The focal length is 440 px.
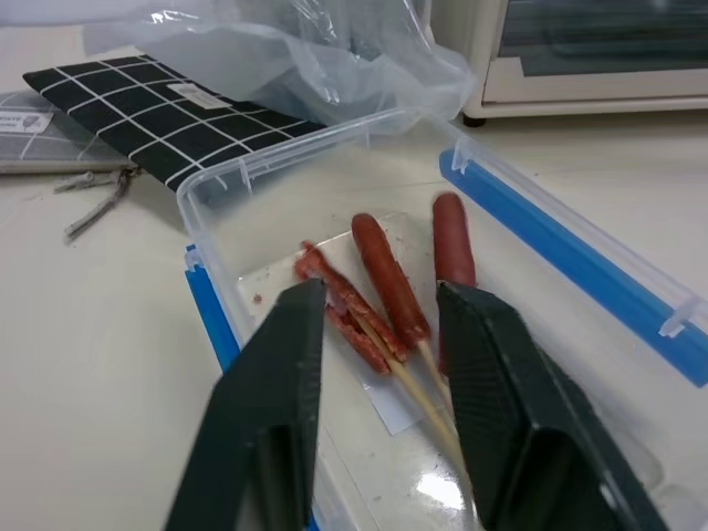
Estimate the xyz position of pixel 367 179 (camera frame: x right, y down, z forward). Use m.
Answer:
(0.011, -0.056, 0.278)

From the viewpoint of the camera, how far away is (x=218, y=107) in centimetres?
30.2

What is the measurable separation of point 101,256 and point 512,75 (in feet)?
0.92

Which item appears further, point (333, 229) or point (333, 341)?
point (333, 229)

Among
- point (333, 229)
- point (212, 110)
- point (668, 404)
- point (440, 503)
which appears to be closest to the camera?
point (440, 503)

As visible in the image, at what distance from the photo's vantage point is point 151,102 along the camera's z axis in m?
0.30

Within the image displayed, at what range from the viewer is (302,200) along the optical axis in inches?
10.58

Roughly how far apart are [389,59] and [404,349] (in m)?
0.17

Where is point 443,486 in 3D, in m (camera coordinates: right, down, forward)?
(0.035, 0.081, 0.159)

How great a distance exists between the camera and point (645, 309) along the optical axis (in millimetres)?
163

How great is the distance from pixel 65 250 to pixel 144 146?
8.0 cm

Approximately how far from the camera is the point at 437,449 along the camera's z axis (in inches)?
6.59

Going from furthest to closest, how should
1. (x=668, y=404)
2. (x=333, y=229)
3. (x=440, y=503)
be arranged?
(x=333, y=229), (x=668, y=404), (x=440, y=503)

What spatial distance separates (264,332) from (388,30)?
0.23 meters

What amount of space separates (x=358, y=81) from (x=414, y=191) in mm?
79

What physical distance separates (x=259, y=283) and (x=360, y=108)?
135 millimetres

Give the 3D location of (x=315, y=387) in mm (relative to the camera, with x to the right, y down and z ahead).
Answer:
(-6, 21, 76)

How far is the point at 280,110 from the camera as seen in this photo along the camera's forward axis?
30.5 cm

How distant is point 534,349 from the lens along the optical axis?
0.226ft

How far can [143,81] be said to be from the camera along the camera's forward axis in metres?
0.32

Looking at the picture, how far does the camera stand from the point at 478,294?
8.8 centimetres

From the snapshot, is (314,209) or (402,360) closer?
(402,360)

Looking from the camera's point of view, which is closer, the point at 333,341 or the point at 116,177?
the point at 333,341
